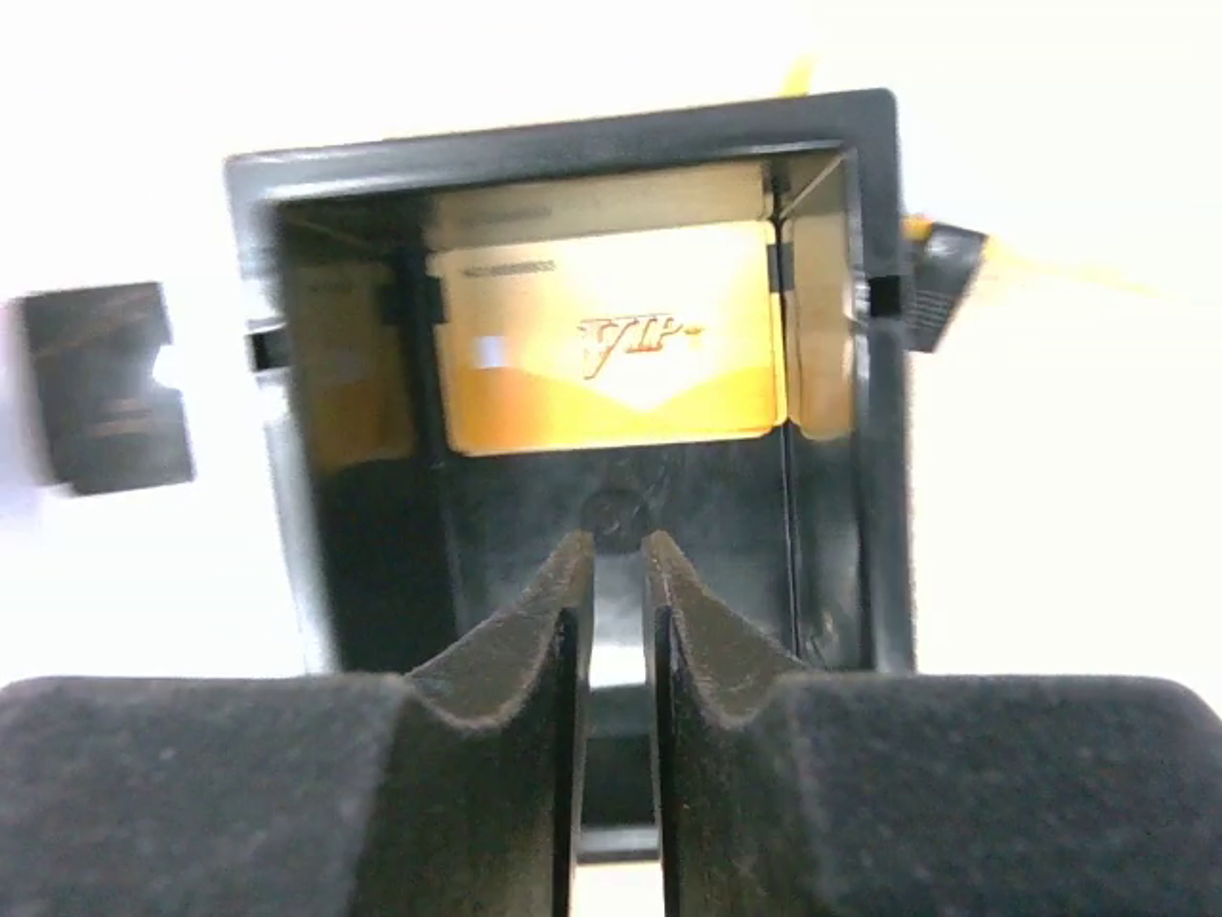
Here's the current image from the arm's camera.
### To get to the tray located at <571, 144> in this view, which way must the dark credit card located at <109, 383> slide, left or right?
right

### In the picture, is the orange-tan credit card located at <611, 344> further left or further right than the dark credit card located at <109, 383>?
right

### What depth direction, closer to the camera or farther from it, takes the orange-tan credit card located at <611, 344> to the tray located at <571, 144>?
closer

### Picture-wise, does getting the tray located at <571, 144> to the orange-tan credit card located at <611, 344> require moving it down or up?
down

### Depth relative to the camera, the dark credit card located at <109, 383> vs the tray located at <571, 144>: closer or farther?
farther

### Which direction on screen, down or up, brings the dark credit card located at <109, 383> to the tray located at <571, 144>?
up

